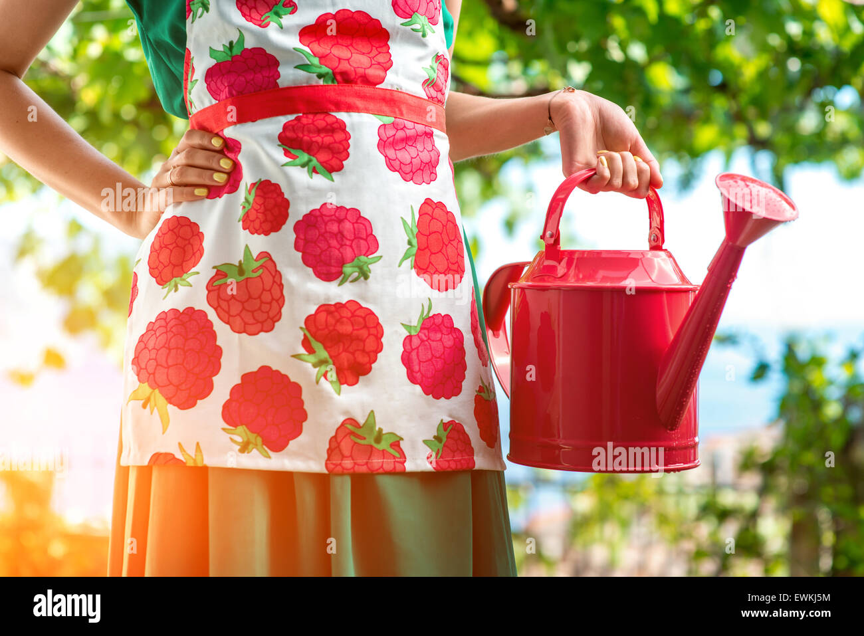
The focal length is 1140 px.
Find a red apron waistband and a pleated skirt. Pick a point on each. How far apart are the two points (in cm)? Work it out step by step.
Red apron waistband: at (319, 104), depth ≈ 122.2 cm
Pleated skirt: at (308, 524), depth ≈ 119.8 cm
Offset across the image ≈ 44.5 cm
Depth offset = 122.2 - 119.8 = 2.4 cm
Distance = √(offset across the image² + depth offset²) = √(44.5² + 2.4²) = 44.6 cm
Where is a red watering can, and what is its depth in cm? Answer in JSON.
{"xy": [615, 339], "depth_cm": 123.6}
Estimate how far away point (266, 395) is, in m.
1.20
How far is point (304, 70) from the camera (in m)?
1.22
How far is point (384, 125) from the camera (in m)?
1.24
